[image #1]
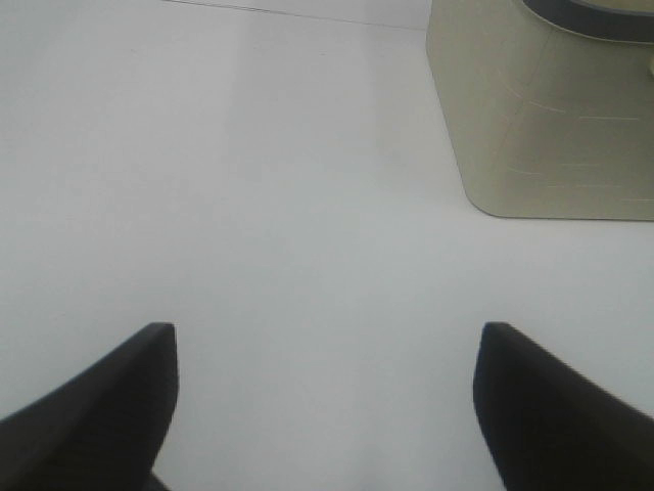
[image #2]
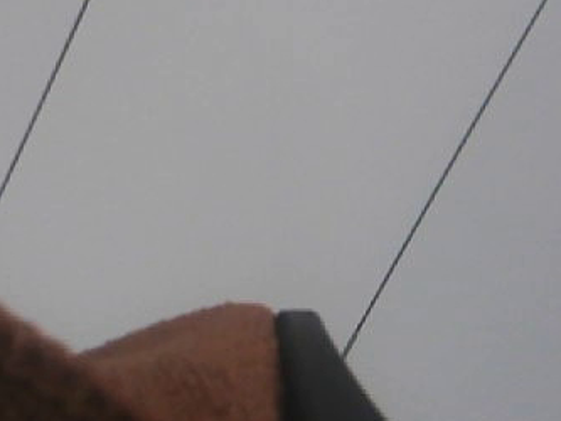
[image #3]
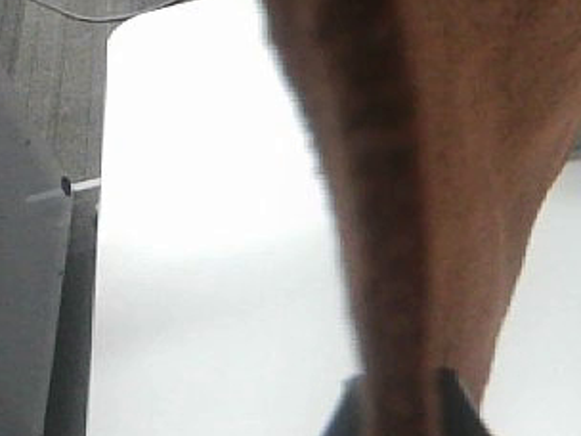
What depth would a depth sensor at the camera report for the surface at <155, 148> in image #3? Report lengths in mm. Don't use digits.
four hundred eighty-six millimetres
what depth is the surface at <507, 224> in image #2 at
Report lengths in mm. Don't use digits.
seven hundred thirty-three millimetres
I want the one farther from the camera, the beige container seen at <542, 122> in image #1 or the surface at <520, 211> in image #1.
the surface at <520, 211> in image #1
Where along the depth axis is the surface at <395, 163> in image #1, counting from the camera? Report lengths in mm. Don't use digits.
five hundred two millimetres
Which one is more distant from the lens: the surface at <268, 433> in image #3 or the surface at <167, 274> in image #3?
the surface at <167, 274> in image #3
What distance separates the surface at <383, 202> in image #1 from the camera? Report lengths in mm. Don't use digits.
four hundred sixty-seven millimetres
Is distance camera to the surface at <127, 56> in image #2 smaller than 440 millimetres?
no
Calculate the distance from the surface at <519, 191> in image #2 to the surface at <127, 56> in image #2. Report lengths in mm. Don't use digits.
three hundred fifty-nine millimetres
